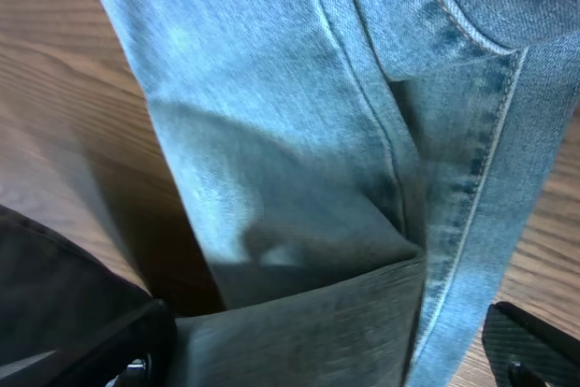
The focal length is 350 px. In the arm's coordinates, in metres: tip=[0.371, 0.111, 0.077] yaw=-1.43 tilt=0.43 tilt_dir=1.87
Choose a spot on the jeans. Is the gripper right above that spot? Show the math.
Jeans: at (361, 117)
Going straight down, the gripper lands at: (400, 195)
Error right in the picture ≈ -0.018 m
Error up in the picture ≈ 0.034 m
Picture right, in the arm's axes = (cos(yaw), sin(yaw)) = (cos(-1.43), sin(-1.43)) = (0.140, -0.990)
Picture up, in the arm's axes = (-sin(yaw), cos(yaw)) = (0.990, 0.140)
Move = error right * picture right + error up * picture up = -0.018 * (0.140, -0.990) + 0.034 * (0.990, 0.140) = (0.031, 0.023) m
Goal = tip + move = (0.371, 0.111) + (0.031, 0.023) = (0.402, 0.134) m
Length of the move = sqrt(0.031^2 + 0.023^2) = 0.039 m
Lined up (within 0.02 m)? 0.039 >= 0.02, so no
